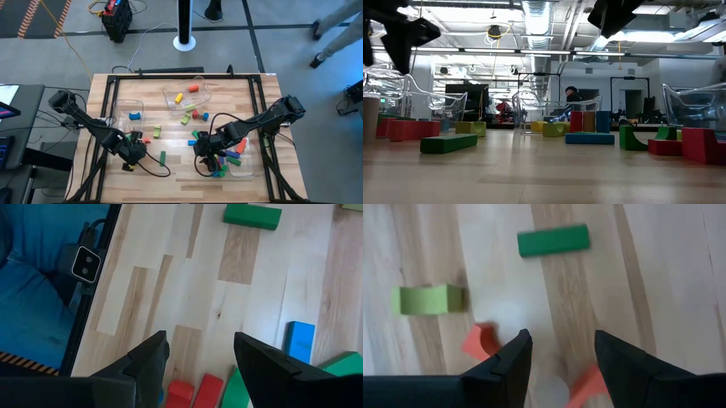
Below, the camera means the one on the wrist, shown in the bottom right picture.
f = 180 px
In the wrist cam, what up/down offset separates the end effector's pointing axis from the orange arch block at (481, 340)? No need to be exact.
I'd say 37 millimetres down.
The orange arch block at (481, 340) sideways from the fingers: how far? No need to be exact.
Probably 75 millimetres left.
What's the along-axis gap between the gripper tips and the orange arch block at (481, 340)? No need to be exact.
Estimated 63 millimetres.
